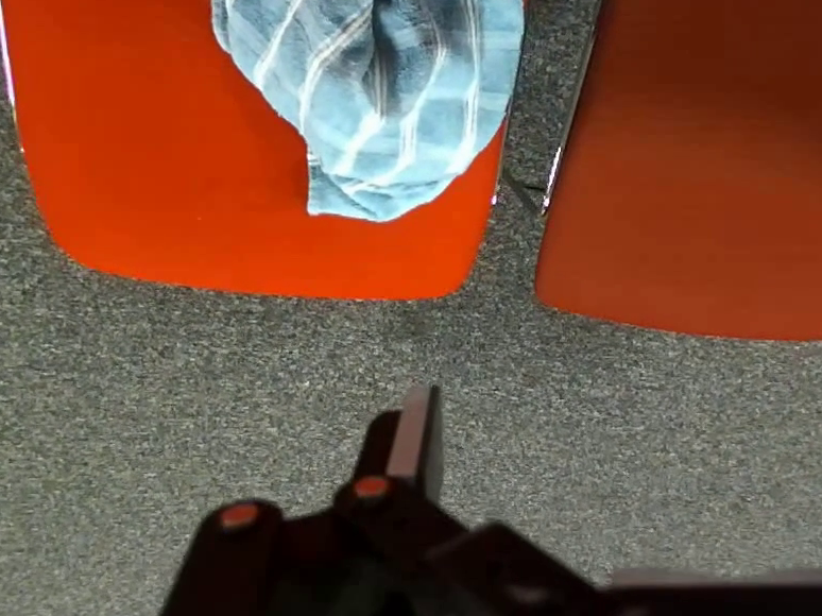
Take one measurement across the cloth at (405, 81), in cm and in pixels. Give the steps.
Real size ~ 22.7 cm
Endpoints: (249, 81), (514, 81)
Apparent size = 514 - 249 = 265 px
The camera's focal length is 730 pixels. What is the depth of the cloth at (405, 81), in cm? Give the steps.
Depth = focal length * real size / apparent size = 730 * 22.7 / 265 = 62.5 cm
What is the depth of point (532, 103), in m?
1.13
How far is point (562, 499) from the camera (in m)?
1.66
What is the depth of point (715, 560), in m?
1.86
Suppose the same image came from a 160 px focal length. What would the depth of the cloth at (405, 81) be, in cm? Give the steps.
Depth = focal length * real size / apparent size = 160 * 22.7 / 265 = 13.7 cm
